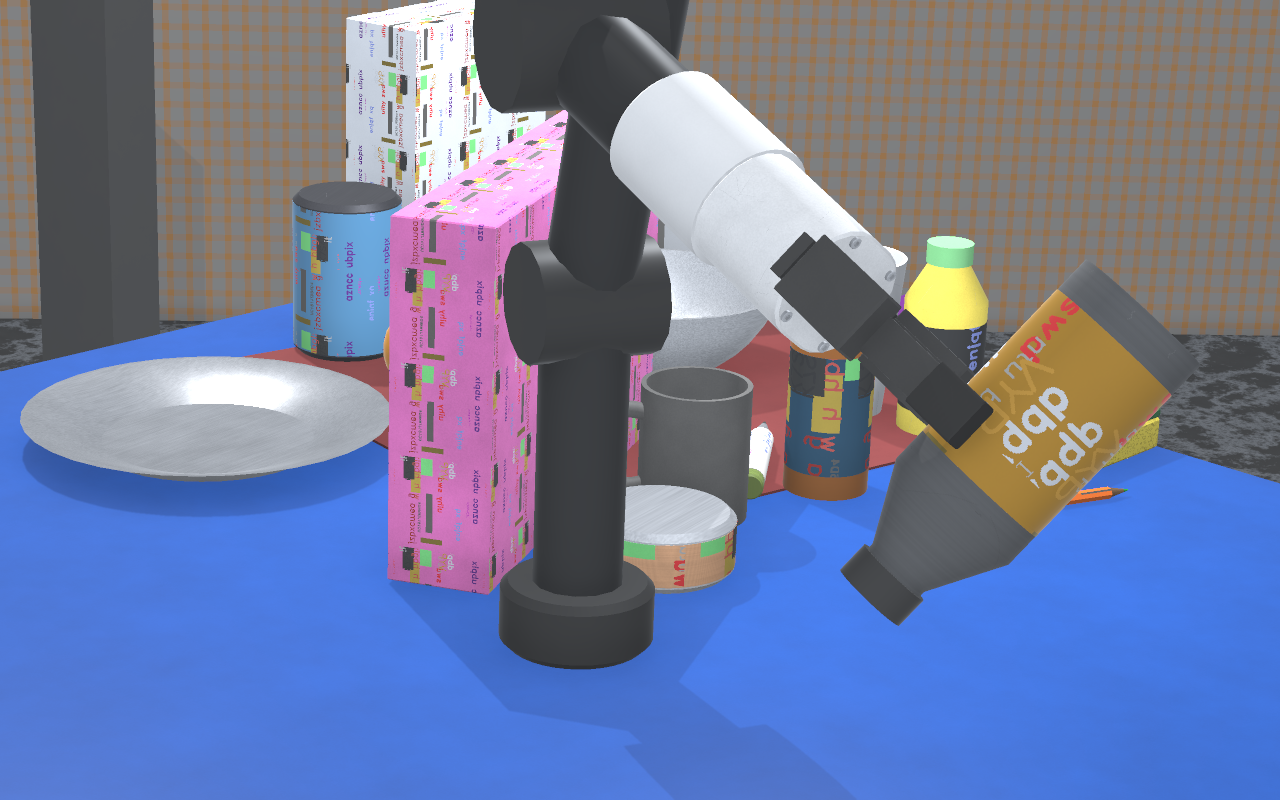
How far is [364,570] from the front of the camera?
150.6 cm

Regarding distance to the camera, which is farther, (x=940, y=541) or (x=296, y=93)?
(x=296, y=93)

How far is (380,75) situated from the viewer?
1.877 m

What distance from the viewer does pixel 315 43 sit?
4.910 m

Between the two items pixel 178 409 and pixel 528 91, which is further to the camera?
pixel 178 409

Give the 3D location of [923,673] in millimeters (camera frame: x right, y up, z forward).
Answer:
(146, -141, 1402)

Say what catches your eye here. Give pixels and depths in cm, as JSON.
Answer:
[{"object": "plate", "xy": [205, 417], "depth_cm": 172.7}, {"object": "can", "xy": [679, 537], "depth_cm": 147.9}]

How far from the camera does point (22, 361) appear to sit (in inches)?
188.80

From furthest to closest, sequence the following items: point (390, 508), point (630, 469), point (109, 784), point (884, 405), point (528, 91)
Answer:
point (884, 405)
point (630, 469)
point (390, 508)
point (109, 784)
point (528, 91)

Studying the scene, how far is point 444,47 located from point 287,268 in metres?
3.207

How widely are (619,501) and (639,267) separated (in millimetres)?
125

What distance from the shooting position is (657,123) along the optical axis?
108.9 centimetres

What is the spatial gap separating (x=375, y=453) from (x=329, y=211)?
0.210 m

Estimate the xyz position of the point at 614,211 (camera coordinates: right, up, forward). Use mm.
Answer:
(-12, 91, 1310)

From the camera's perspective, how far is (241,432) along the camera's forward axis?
170.2 centimetres

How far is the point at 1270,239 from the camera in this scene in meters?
5.162

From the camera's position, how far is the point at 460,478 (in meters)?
1.458

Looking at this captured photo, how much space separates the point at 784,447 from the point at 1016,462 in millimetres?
684
